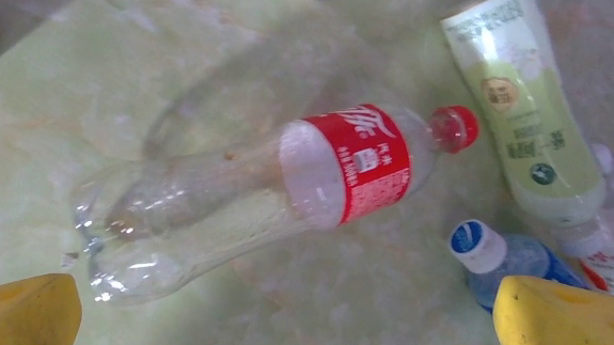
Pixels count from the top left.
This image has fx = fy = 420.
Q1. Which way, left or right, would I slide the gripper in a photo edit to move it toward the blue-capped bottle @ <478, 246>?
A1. right

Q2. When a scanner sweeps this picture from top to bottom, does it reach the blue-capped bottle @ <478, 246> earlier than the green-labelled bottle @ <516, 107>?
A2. no

